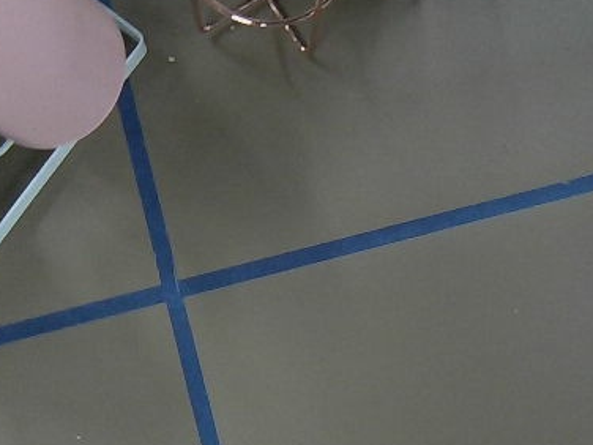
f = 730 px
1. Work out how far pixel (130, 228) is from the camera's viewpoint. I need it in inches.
I'd estimate 16.1 inches.
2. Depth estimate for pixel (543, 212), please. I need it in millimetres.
About 424 millimetres.
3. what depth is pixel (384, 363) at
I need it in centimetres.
40.4 centimetres from the camera.
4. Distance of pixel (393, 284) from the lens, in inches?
I'd say 16.2 inches.
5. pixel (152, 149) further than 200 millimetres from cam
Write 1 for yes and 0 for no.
1
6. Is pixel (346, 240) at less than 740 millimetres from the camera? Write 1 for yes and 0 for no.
1
